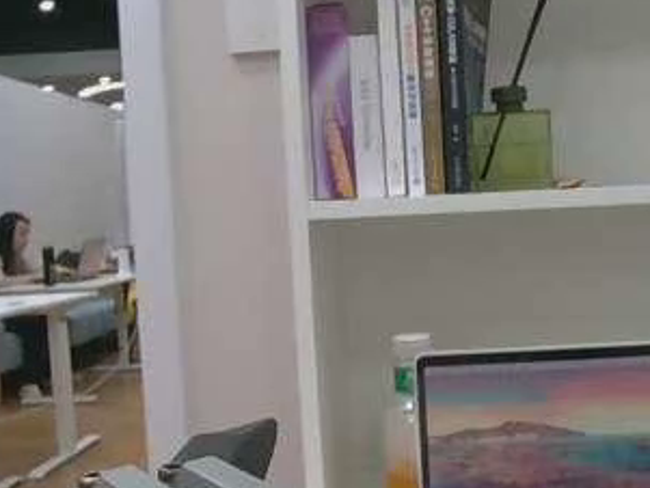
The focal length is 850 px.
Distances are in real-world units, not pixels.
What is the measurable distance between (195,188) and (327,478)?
0.416m

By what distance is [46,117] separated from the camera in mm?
6090

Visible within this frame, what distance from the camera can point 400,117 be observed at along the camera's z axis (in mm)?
865

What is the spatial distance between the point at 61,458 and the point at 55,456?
0.111 metres

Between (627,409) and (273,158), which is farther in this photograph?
(273,158)

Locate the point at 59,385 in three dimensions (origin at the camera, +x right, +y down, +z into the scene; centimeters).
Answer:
(-114.1, 61.7, 388.2)

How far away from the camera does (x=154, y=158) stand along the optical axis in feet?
3.572

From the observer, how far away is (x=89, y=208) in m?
6.089

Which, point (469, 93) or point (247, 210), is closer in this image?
point (469, 93)

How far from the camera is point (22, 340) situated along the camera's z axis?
193.49 inches

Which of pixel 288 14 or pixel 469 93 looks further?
pixel 469 93

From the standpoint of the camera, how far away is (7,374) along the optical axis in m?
4.934

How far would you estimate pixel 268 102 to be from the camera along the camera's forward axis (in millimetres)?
1075

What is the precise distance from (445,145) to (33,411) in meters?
4.238

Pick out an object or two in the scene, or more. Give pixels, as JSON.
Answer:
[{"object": "small bottle", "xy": [407, 419]}]

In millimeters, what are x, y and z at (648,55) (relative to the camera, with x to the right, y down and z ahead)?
(396, -232, 1001)

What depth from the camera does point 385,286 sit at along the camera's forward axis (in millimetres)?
1059

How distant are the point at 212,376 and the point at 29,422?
3.667 m
